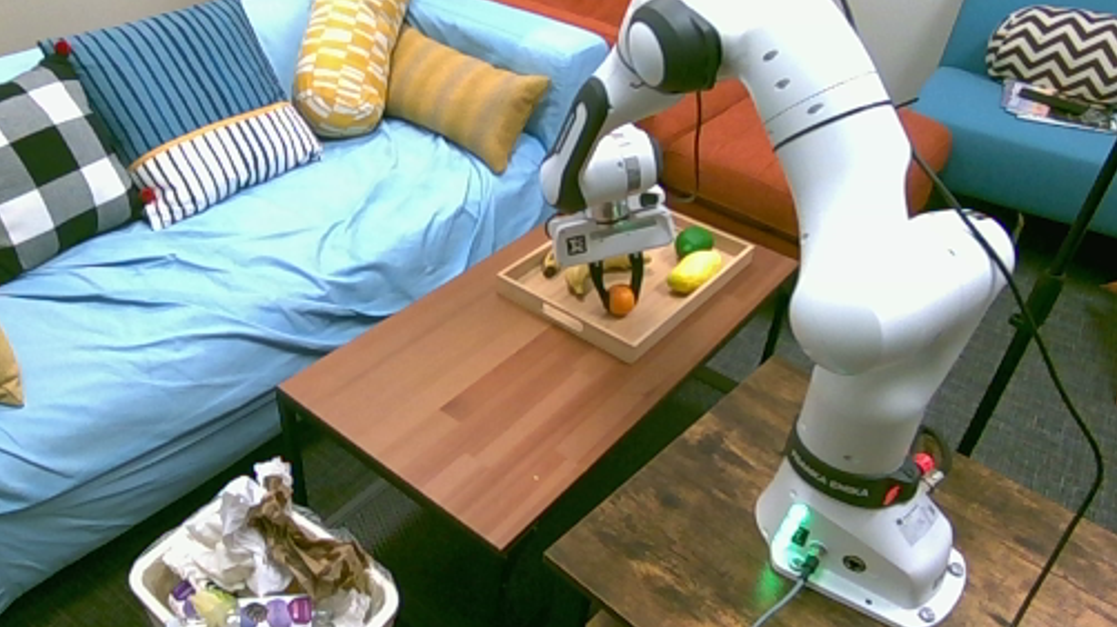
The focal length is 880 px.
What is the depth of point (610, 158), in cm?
125.1
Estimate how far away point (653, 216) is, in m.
1.42
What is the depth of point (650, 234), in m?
1.43
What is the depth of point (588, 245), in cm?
142.6
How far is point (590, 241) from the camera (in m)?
1.42
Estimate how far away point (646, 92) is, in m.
1.08
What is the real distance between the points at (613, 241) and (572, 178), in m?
0.23
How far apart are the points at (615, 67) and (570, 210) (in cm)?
23.6
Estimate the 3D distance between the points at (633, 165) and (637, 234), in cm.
19.4
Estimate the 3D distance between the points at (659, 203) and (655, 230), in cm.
4.7
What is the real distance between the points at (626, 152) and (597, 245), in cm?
21.2
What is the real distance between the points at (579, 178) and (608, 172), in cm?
5.3
